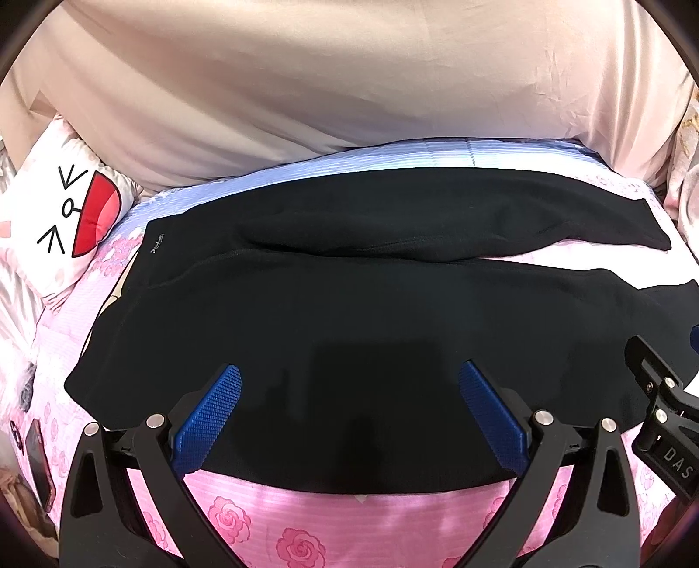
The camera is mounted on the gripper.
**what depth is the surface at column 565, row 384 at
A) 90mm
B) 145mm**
B) 145mm

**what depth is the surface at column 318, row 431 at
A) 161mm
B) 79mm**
A) 161mm

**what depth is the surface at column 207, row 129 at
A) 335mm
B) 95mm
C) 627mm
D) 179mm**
A) 335mm

